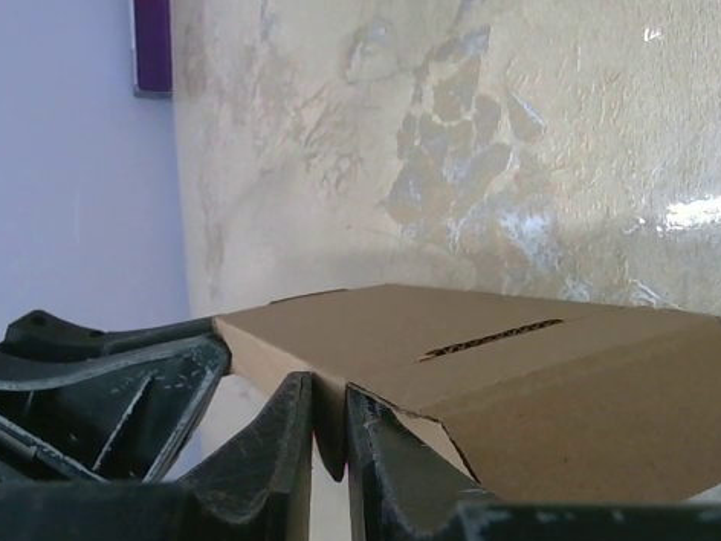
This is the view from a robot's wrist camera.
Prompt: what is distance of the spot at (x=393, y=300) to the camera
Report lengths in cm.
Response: 22.3

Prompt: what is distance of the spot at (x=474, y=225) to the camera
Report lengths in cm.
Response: 22.1

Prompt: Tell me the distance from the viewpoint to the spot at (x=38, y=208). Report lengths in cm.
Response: 67.5

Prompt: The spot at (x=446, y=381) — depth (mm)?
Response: 116

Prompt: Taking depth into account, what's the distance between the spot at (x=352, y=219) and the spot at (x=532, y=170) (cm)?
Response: 12.9

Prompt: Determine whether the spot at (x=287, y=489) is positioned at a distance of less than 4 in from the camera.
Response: yes

